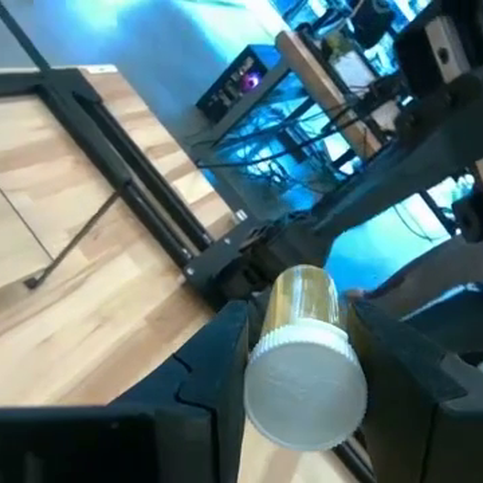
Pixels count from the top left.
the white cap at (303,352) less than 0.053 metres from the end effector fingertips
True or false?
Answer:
true
